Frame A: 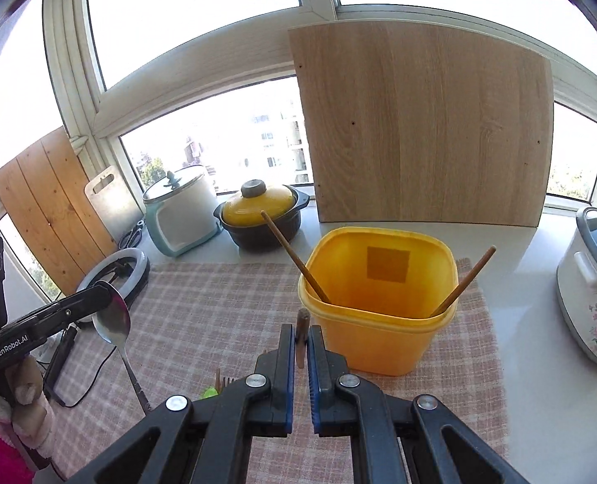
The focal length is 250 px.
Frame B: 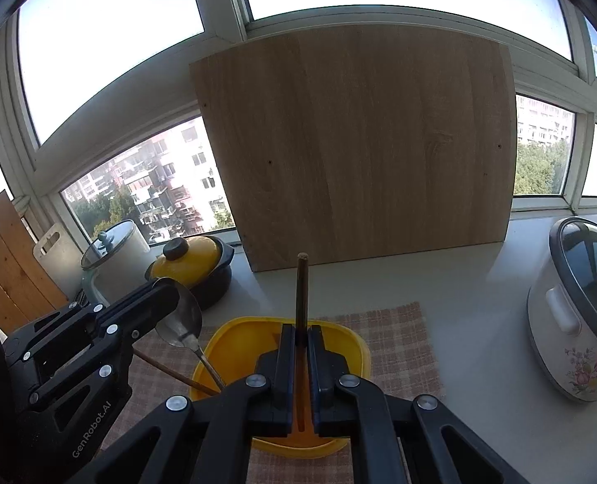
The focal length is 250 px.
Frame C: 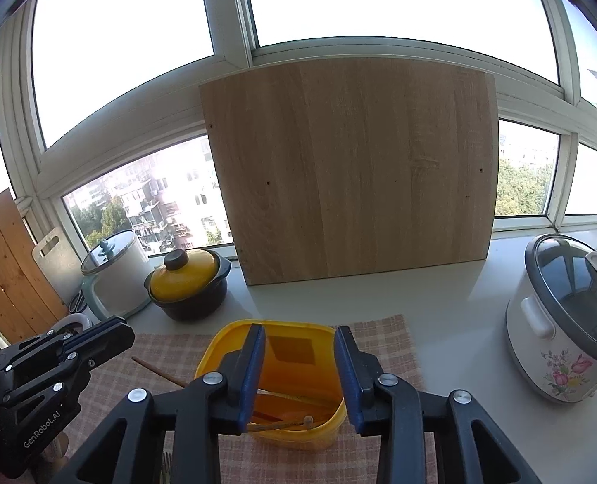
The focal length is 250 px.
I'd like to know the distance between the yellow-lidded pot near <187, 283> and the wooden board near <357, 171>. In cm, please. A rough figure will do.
Around 36cm.
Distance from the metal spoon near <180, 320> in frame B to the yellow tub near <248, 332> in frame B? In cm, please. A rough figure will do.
I'd say 11cm.
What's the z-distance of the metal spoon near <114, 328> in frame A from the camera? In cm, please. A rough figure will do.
Around 15cm.
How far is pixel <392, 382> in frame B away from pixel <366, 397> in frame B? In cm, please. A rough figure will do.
Estimated: 26cm.
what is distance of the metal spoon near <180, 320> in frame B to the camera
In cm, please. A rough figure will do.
Around 14cm.
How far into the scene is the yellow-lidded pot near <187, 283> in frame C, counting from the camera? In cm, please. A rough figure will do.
The yellow-lidded pot near <187, 283> in frame C sits about 42cm away.
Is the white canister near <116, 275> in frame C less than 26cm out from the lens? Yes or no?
no
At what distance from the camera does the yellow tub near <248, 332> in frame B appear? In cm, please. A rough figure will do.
Maybe 24cm.
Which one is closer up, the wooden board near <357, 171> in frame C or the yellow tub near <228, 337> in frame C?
Pretty sure it's the yellow tub.
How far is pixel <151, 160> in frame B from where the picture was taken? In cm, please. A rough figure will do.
51cm, roughly.
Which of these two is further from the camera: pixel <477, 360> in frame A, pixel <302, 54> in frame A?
Pixel <302, 54> in frame A is further.
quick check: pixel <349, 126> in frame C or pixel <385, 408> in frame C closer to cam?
Pixel <385, 408> in frame C is closer to the camera.
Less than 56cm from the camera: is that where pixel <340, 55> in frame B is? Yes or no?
yes
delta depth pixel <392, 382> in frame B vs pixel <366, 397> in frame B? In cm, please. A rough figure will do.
About 20cm further away.
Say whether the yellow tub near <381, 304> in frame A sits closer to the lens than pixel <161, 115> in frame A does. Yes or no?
yes
